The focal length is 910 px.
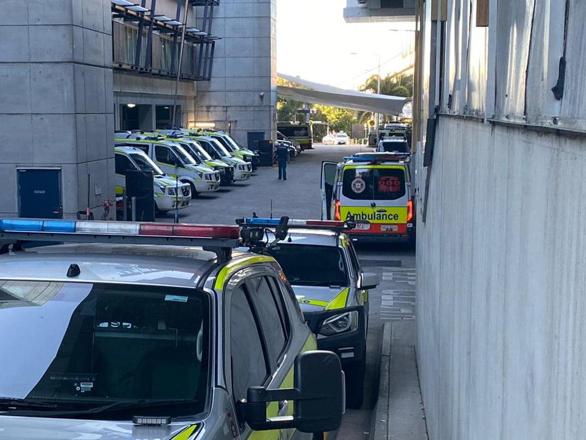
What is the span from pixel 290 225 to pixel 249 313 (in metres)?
4.78

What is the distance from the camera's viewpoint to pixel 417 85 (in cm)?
1394

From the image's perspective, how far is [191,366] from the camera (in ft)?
12.5

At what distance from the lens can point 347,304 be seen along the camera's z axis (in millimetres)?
9616

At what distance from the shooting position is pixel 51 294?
4.02 m

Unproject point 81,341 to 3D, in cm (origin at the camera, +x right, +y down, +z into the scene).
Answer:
(-91, 52, 389)

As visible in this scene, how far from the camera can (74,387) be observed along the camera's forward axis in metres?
3.71

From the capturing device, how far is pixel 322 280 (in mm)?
10170

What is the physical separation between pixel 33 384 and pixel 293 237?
6976mm

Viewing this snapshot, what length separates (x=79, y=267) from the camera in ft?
13.5

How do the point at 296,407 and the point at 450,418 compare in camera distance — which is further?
the point at 450,418

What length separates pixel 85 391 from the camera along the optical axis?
371 cm

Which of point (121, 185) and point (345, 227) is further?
point (121, 185)

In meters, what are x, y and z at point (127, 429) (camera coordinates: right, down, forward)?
(-0.62, 0.79, 3.38)

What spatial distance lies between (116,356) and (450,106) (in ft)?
13.3

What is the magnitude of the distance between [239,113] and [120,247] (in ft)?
163

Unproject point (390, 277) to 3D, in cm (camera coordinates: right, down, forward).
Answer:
(188, 110, 1756)

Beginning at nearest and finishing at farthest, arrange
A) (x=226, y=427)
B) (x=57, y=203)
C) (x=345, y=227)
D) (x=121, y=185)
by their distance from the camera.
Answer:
(x=226, y=427) < (x=345, y=227) < (x=57, y=203) < (x=121, y=185)

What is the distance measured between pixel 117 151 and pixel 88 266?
2251 cm

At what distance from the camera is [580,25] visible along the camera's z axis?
8.25ft

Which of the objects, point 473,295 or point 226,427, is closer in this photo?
point 226,427

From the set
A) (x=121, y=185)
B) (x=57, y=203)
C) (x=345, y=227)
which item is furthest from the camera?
(x=121, y=185)

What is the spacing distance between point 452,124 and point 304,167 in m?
42.9
